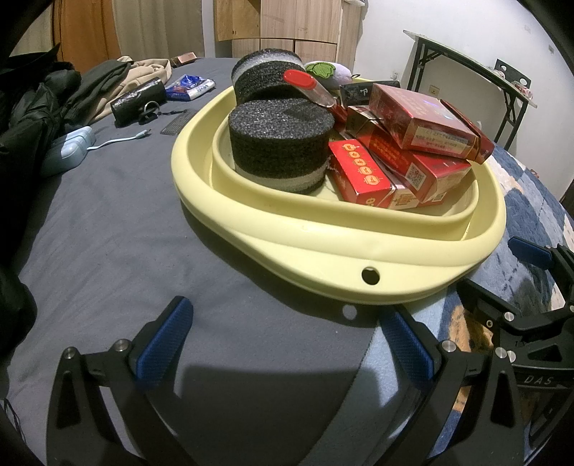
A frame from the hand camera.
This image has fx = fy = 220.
[request] Identify whichever of the surface at (140, 211) and the surface at (240, 371) lies farther from the camera.
[reply] the surface at (140, 211)
[request] what is distance between the surface at (140, 211) and the surface at (302, 234)
Use cm.
[reply] ~12.5 centimeters
[request] Of the two, the surface at (340, 331) and the surface at (306, 158), which is closest to the camera?
[reply] the surface at (340, 331)
[request] Report the depth value at the surface at (302, 234). Use cm.
[reply] ~8.7 centimeters
[request] Less than 30 centimeters between the lens and the surface at (299, 60)? True or false?
[reply] true
[request] How far does the camera sit from the surface at (346, 180) (cm)?
[reply] ~13.0 centimeters
